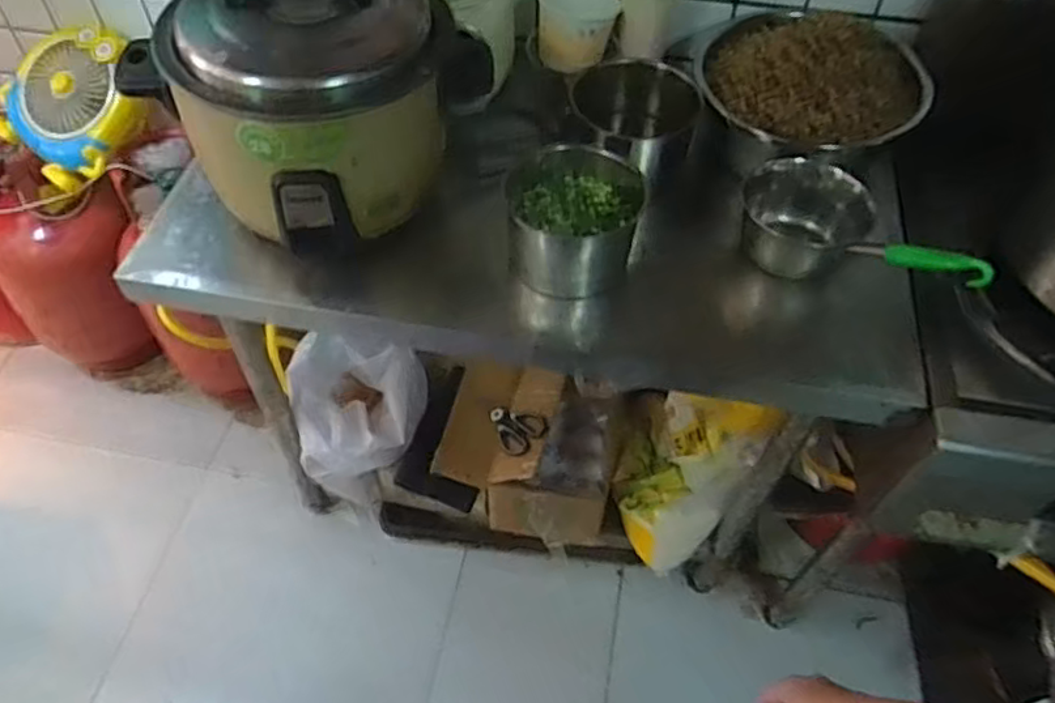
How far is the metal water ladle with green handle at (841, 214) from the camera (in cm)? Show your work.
Endpoints: (745, 255), (993, 266)
Physical size ~ 29.0 cm
Size in pixels = sqrt((993 - 745)**2 + (266 - 255)**2) = 248 px
Focal length ~ 770 px
Depth = focal length * physical size / size in pixels = 770 * 29.0 / 248 = 90.0 cm
